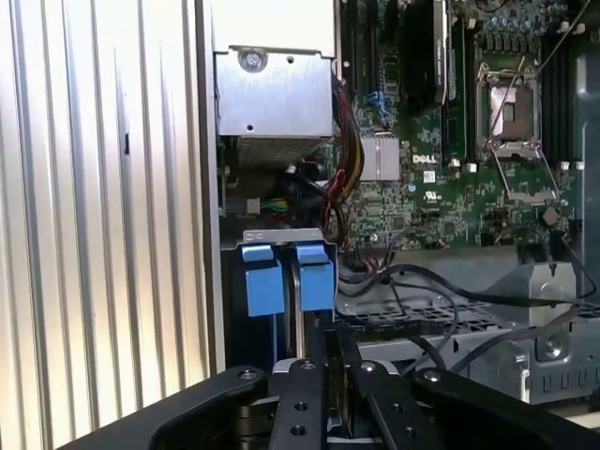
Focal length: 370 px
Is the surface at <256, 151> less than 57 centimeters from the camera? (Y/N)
Y
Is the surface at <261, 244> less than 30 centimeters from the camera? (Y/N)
Y
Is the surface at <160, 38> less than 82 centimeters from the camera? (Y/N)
Y
